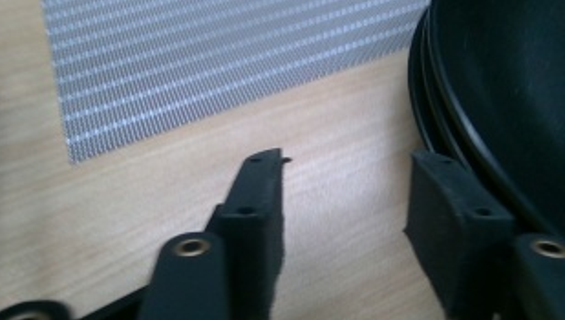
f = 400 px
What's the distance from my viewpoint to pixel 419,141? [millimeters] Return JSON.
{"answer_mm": 166}
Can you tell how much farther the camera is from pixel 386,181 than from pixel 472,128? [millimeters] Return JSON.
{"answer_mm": 62}
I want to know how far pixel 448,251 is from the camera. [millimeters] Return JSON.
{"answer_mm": 76}
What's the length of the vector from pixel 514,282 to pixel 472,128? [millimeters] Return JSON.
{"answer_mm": 42}
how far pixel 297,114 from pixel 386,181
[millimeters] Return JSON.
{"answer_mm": 50}
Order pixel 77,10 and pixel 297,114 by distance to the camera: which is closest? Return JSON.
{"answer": "pixel 297,114"}
